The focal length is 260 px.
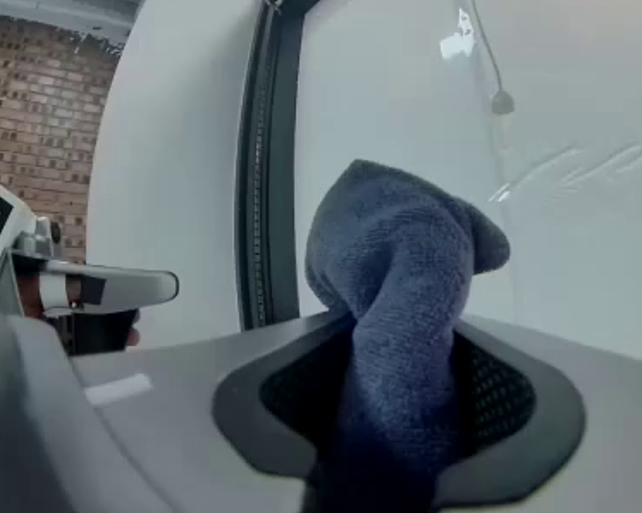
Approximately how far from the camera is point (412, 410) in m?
0.079

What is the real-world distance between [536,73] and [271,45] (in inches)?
21.21

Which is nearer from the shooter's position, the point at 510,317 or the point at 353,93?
the point at 510,317

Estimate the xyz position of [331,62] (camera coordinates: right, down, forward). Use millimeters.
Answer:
(0, -368, 423)

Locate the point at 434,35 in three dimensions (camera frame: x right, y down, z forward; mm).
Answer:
(135, -289, 240)

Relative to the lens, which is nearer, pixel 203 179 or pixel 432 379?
pixel 432 379

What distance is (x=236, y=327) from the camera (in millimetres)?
562

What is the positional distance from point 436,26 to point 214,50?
49.4 cm

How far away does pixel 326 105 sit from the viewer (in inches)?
17.34

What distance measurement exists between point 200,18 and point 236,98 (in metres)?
0.220

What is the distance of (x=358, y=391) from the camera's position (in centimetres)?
8.8

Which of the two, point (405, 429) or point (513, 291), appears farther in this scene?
point (513, 291)

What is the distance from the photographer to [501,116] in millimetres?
196

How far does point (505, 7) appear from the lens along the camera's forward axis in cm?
15.7

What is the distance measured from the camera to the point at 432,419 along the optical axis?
0.079 meters

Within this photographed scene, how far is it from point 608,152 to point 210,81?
2.230ft

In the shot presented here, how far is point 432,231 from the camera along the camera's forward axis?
0.088 meters
